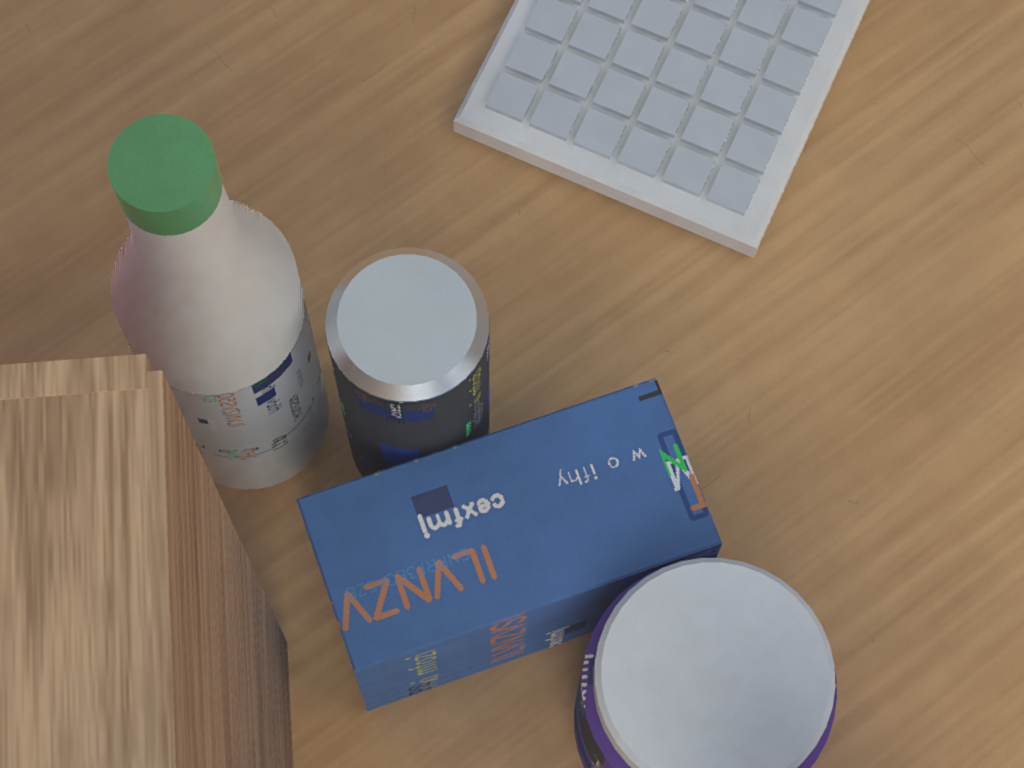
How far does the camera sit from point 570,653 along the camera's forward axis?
0.78 meters

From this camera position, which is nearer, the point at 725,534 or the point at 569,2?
the point at 725,534

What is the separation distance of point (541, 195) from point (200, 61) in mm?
150

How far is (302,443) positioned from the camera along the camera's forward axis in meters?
0.77

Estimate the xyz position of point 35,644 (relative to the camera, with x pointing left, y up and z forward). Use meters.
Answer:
(0.105, -0.057, 0.460)

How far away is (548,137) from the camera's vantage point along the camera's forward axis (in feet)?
2.71

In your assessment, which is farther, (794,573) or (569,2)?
(569,2)

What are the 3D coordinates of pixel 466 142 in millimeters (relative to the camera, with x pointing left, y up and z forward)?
(18, 97, 841)

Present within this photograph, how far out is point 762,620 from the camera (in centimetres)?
68.0

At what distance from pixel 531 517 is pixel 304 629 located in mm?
116

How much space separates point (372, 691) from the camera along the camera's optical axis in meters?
0.73

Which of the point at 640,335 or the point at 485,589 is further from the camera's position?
the point at 640,335

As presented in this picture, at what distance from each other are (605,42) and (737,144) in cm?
6.8

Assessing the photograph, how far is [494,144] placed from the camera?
0.83 meters

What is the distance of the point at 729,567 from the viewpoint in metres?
0.69

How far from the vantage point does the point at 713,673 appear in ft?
2.21

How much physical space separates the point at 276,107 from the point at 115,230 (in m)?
0.08
